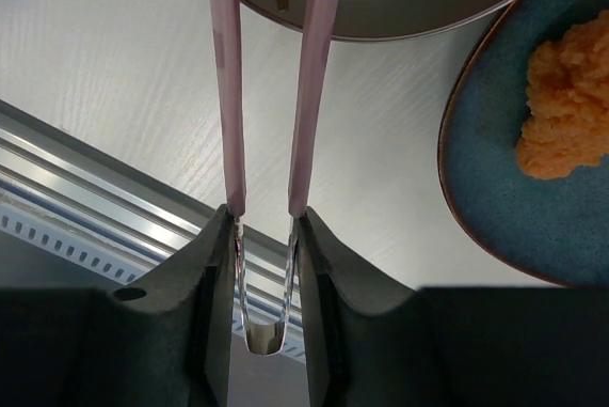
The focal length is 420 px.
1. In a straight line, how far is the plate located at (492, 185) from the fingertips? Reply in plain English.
Something like 0.107 meters.
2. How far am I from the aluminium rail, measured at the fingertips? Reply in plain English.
0.206 meters from the fingertips.
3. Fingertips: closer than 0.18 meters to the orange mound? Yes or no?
yes
